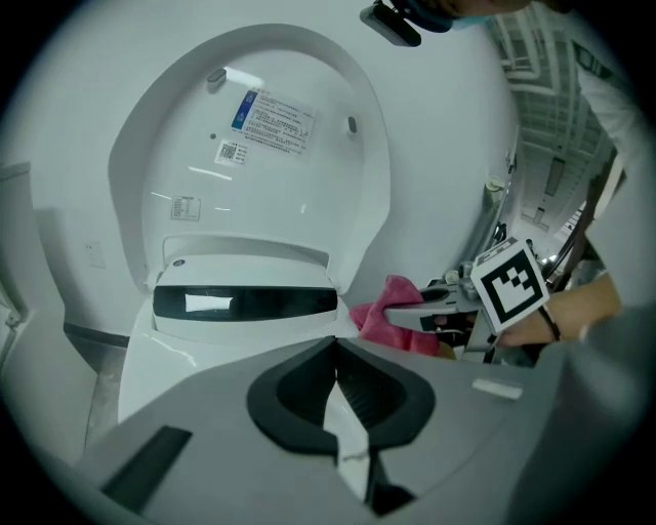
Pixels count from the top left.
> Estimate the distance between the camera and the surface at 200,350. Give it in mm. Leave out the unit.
156
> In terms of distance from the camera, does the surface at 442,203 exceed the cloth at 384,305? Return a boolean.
True
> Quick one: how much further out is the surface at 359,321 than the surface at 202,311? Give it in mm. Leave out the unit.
71
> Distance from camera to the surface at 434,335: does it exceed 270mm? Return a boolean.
False
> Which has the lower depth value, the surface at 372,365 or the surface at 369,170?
surface at 372,365
